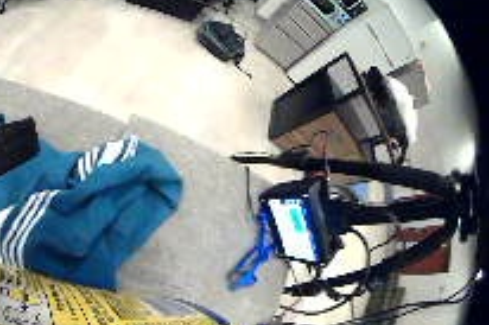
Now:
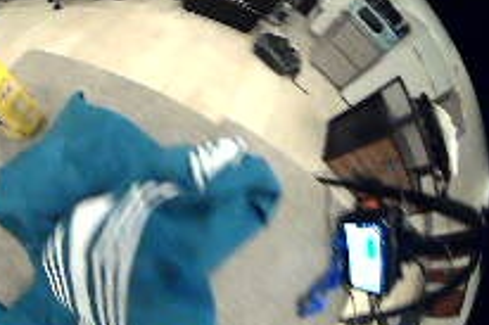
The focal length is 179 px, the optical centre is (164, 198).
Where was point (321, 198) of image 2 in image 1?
[239, 177]
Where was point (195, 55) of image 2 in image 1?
[135, 49]
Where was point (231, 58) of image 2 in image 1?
[172, 48]
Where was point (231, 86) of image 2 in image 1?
[171, 77]
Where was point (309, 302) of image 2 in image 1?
[240, 276]
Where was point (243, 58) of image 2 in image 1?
[185, 47]
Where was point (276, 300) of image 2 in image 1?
[201, 277]
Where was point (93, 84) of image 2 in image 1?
[14, 101]
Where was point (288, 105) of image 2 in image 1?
[230, 90]
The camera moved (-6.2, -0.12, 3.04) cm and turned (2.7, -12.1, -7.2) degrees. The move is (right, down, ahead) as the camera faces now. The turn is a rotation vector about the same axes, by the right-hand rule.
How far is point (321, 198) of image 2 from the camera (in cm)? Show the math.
In image 1: (239, 177)
Lens distortion: too large to triangulate
Depth by eye ≈ 21.6 cm
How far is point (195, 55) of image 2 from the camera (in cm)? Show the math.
In image 1: (135, 49)
Lens distortion: too large to triangulate
Depth by eye ≈ 89.4 cm
